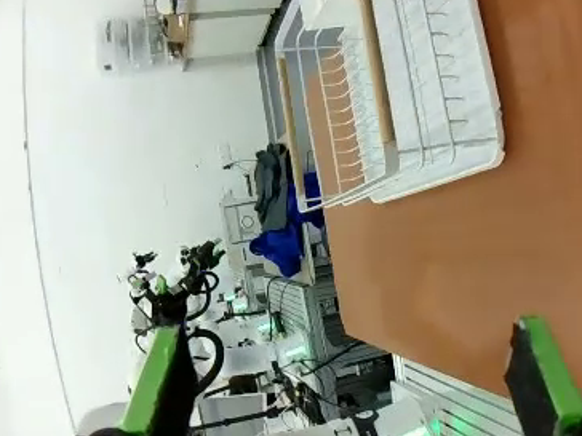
As seen in the photo, which lies farther from the camera: pixel (243, 194) or pixel (472, 237)?

pixel (243, 194)

Which is nearer in depth, pixel (347, 126) or pixel (506, 254)?

pixel (506, 254)

Along the viewing direction, how far away is pixel (32, 126)?

around 496.7 centimeters

For this image, determine the depth of pixel (58, 348).

around 492.0 centimeters

Please report the distance between the lens and pixel (419, 2).

around 68.7 centimeters

Determine the distance from pixel (58, 348) to pixel (506, 254).

around 504.4 centimeters

Measure how far pixel (243, 194) and pixel (472, 237) are from each other.

around 498.3 centimeters

